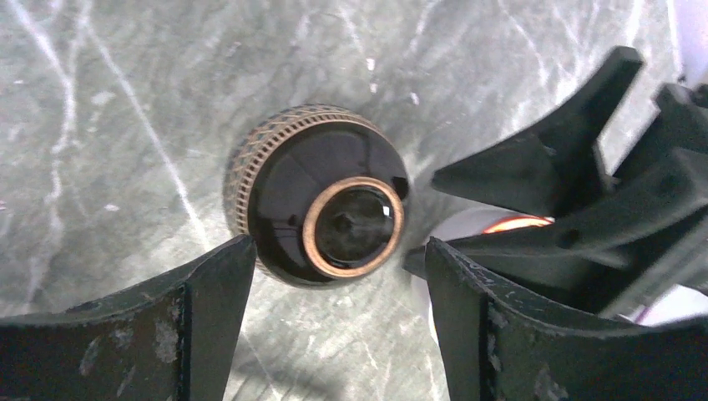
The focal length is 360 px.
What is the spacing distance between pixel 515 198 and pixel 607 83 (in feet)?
0.252

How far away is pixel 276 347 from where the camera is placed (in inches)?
9.93

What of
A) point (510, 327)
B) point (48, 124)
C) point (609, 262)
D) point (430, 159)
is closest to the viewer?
point (510, 327)

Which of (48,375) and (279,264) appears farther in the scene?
(279,264)

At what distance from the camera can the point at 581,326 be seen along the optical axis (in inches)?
2.56

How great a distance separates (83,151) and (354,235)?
0.450 feet

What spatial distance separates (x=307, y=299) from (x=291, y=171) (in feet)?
0.374

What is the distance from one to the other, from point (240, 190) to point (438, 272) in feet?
0.359

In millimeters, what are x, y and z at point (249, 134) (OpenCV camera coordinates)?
(-58, -39, 202)

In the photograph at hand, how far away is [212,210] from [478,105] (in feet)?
0.647

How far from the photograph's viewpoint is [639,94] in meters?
0.340

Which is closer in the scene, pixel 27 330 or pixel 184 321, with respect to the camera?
pixel 27 330

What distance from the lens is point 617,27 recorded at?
0.988 ft

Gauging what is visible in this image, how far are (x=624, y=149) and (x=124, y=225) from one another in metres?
0.429

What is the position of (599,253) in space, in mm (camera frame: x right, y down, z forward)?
(87, 18, 125)

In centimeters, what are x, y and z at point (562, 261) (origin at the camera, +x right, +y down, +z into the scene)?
(8.5, 2.4, 14.5)

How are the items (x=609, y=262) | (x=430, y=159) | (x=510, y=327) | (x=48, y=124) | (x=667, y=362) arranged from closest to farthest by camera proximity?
(x=667, y=362)
(x=510, y=327)
(x=609, y=262)
(x=48, y=124)
(x=430, y=159)

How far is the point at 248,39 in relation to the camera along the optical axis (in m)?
0.188

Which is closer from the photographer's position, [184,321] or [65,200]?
[184,321]

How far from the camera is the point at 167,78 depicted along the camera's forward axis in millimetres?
178

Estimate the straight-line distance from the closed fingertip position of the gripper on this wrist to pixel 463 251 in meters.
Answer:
0.058

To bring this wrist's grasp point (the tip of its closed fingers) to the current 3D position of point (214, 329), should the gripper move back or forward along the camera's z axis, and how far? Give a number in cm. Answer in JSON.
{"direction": "back", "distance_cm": 4.2}

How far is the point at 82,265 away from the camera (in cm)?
18.6

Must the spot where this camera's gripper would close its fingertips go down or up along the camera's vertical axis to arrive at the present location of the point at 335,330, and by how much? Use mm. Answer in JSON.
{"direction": "down", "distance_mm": 78}

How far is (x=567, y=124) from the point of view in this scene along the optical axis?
18.5 centimetres

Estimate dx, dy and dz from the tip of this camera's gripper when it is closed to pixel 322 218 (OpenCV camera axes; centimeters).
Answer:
(-0.8, -1.0, 2.1)

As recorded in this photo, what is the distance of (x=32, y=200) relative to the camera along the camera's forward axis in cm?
16.9
